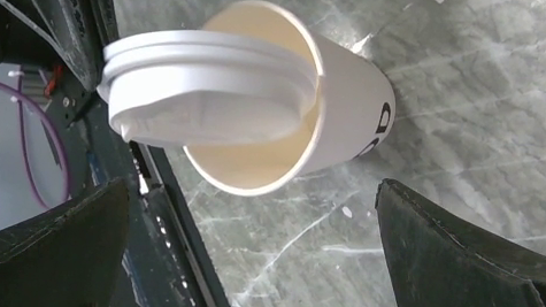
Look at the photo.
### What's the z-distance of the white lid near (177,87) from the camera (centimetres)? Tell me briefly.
It's about 15.0 cm away.

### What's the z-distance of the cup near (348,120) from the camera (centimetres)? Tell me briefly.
It's about 20.8 cm away.

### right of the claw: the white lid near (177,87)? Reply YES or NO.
NO

